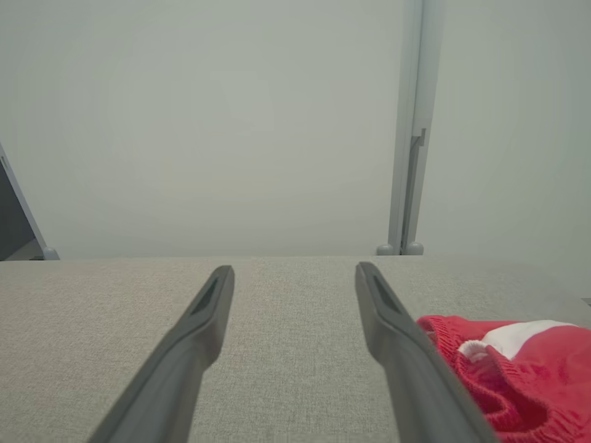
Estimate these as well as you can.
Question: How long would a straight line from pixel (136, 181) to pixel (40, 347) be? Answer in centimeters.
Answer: About 48.4 cm

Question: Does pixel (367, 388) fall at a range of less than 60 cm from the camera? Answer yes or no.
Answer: Yes

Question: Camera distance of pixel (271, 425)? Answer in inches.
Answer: About 8.5 in

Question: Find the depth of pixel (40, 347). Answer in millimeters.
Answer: About 296 mm

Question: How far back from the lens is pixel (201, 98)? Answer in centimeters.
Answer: About 62.9 cm

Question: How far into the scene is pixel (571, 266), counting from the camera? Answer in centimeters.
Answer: About 72.9 cm

